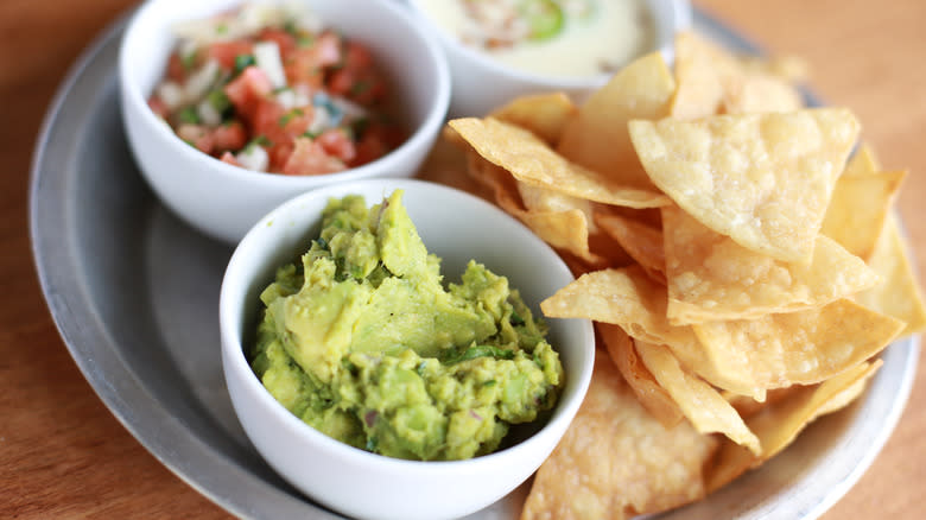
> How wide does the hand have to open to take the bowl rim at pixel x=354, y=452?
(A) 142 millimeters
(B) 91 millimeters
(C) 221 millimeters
(B) 91 millimeters
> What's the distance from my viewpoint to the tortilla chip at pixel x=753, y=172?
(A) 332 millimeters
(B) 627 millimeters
(A) 332 millimeters
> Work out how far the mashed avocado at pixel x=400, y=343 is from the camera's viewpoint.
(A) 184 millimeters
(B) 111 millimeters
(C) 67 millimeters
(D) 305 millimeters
(D) 305 millimeters
